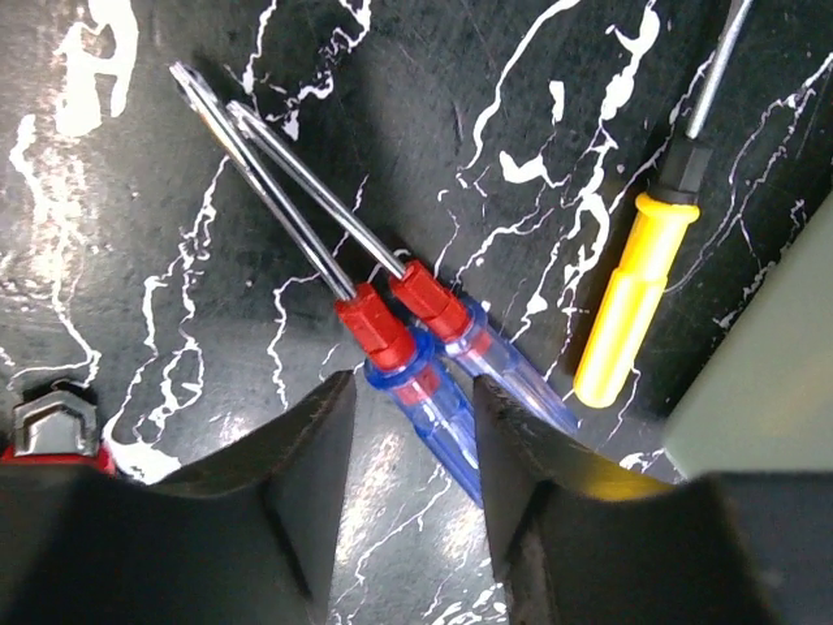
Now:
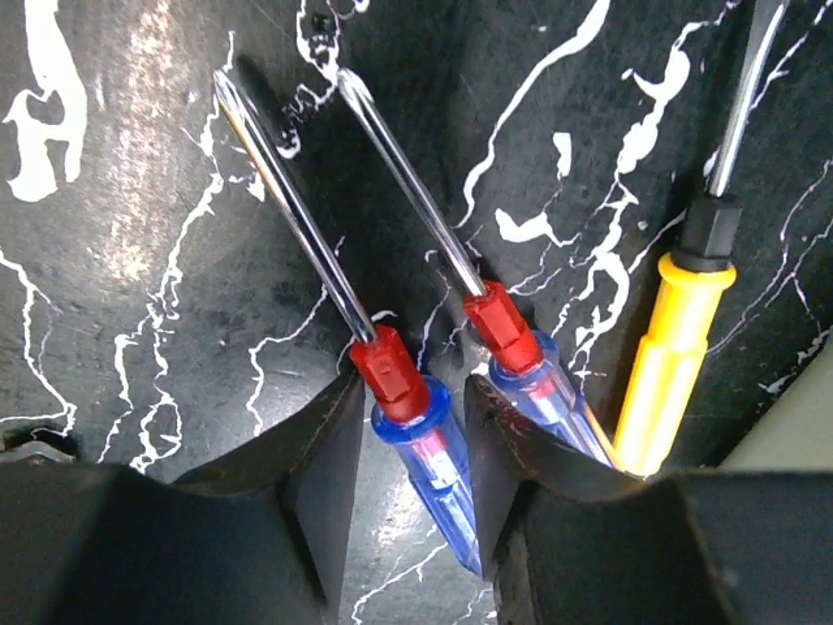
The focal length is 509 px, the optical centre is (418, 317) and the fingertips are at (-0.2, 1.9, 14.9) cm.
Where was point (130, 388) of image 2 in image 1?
[156, 334]
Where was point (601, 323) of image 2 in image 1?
[586, 261]
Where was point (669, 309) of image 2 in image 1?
[643, 240]
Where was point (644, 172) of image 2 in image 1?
[623, 119]
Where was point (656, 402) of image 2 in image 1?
[621, 331]
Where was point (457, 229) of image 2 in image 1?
[466, 170]
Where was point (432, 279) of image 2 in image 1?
[443, 218]
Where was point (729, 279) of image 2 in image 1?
[695, 213]
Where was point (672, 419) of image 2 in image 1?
[633, 346]
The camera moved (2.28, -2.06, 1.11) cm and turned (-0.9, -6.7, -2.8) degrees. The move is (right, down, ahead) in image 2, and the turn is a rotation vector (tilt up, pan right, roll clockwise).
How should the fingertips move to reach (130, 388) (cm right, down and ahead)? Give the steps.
Match in image 1: (156, 334)
Lens distortion: small
Without the rotation = (156, 334) rotated by (0.9, 6.7, 2.8) degrees = (227, 315)
Shift in x = 227 - 130 = 97 px
Pixels from centre = 227 - 418 = -191 px
Depth = (focal length * move right - pixels from centre * move ahead) / shift = (509 * 2.28 - (-191) * 1.11) / 97 = (1160.52 - (-212.01)) / 97 = 1372.53 / 97 = 14.1 cm
Right of the camera = (x - centre x) * depth / focal length = (130 - 418) * 14.1 / 509 = -8.0 cm
Down from the camera = (y - centre y) * depth / focal length = (388 - 317) * 14.1 / 509 = 2.0 cm
From the fingertips = (right, down, depth) - fingertips = (-8.0, 2.0, 14.1) - (-0.2, 1.9, 14.9) = (-7.8, 0.1, -0.8) cm
If I closed now, would that point be between the fingertips? no
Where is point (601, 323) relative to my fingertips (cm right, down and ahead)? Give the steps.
Match in image 1: (586, 261)
Lens distortion: small
Without the rotation = (586, 261) rotated by (0.9, 6.7, 2.8) degrees = (658, 260)
Shift in y = 260 - 323 = -63 px
Pixels from centre = 260 - 317 = -57 px
Depth = (focal length * move down - pixels from centre * move ahead) / shift = (509 * (-2.06) - (-57) * 1.11) / (-63) = (-1048.54 - (-63.27)) / (-63) = -985.27 / (-63) = 15.6 cm
Right of the camera = (x - centre x) * depth / focal length = (601 - 418) * 15.6 / 509 = 5.6 cm
Down from the camera = (y - centre y) * depth / focal length = (323 - 317) * 15.6 / 509 = 0.2 cm
From the fingertips = (right, down, depth) - fingertips = (5.6, 0.2, 15.6) - (-0.2, 1.9, 14.9) = (5.8, -1.7, 0.7) cm
If I closed now, would that point be between the fingertips? no
